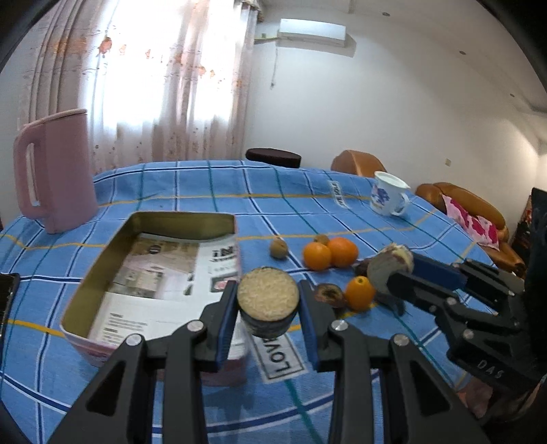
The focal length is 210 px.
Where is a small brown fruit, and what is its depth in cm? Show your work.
Position in the image: (279, 248)
Endpoints: (279, 237), (279, 260)
Size in the image = 260 - 237 = 23 px
Physical size ≈ 3.0 cm
Depth = focal length · physical size / size in the image = 210 · 3.0 / 23 = 27.4 cm
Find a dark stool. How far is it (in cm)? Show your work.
Position in the image: (274, 157)
Endpoints: (245, 151), (300, 161)
Size in the image = √((300 - 245)² + (161 - 151)²) = 56 px
Physical size ≈ 57.9 cm
Depth = focal length · physical size / size in the image = 210 · 57.9 / 56 = 217.1 cm
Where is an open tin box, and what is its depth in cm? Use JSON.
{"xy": [219, 224], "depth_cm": 27.3}
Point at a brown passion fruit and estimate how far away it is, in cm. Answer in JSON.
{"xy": [329, 295], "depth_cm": 19.8}
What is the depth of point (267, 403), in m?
0.116
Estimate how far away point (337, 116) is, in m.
2.133
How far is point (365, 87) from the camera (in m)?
1.859
